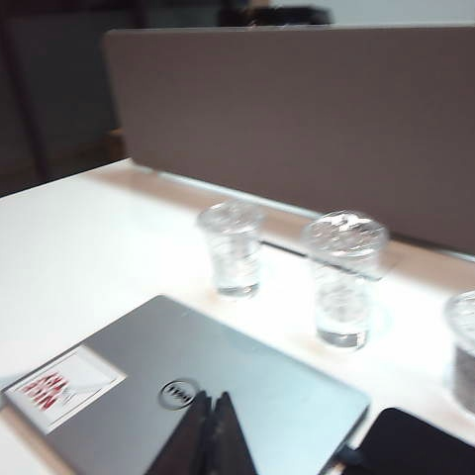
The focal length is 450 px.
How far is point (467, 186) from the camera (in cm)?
65.6
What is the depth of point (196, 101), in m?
0.938
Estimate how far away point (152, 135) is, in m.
1.090
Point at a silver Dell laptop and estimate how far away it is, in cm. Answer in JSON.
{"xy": [108, 401], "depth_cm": 46.2}
